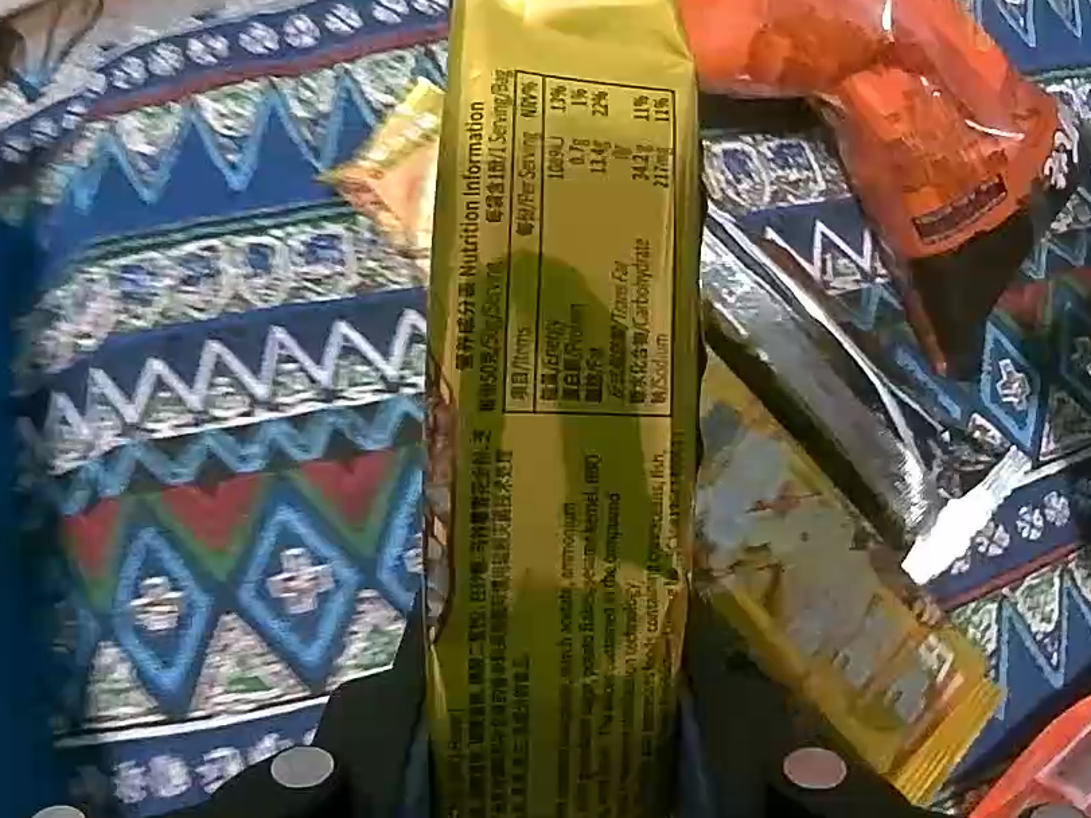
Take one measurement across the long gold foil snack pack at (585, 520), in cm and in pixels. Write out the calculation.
True size ~ 2.9 cm
Opposite edges: (428, 517), (689, 522)
Size in pixels = sqrt((689 - 428)**2 + (522 - 517)**2) = 261 px
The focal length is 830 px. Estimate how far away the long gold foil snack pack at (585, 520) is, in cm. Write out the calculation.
Distance = focal length * true size / size in pixels = 830 * 2.9 / 261 = 9.2 cm
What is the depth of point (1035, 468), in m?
0.22
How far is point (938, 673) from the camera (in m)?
0.17
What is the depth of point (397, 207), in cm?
19.5
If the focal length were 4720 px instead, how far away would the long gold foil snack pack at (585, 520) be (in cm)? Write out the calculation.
Distance = focal length * true size / size in pixels = 4720 * 2.9 / 261 = 52.4 cm
